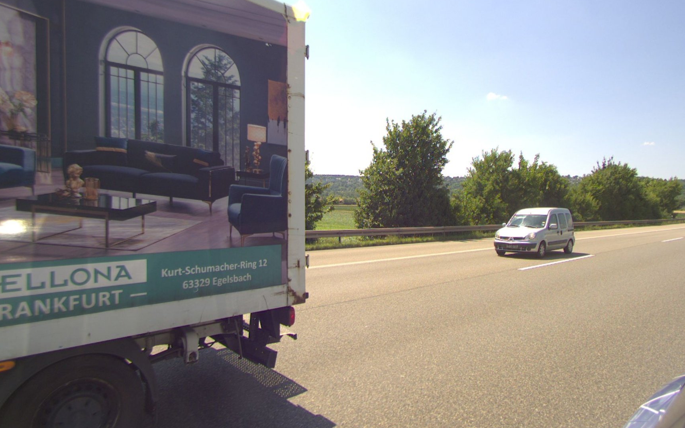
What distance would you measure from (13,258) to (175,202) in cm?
82

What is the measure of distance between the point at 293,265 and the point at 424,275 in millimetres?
3643

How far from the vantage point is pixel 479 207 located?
101 feet

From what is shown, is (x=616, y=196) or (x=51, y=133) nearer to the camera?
(x=51, y=133)

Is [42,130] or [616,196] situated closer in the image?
[42,130]

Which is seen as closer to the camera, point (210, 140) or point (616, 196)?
point (210, 140)

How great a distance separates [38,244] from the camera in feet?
6.47

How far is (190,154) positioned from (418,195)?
23.4 meters

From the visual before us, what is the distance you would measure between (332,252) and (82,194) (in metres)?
13.1

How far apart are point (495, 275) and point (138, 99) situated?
8.92 meters

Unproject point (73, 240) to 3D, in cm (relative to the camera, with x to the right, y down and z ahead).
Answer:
(-142, 13, 207)

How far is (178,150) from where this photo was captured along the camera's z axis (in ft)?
7.97

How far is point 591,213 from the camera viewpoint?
4518 cm

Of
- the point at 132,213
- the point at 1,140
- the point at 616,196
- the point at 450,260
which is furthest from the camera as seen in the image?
the point at 616,196

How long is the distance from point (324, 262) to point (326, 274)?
2.21m

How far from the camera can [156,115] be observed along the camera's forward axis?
7.71 feet

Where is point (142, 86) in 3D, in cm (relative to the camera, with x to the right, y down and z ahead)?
(-118, -72, 230)

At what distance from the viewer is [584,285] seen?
8376 millimetres

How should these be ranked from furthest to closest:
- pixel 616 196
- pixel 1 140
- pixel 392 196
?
pixel 616 196 → pixel 392 196 → pixel 1 140

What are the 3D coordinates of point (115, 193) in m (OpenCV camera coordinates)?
(-1.28, -0.11, 2.22)

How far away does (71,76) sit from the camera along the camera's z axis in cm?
205

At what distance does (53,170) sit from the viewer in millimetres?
2006

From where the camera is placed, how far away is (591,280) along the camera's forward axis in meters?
8.94
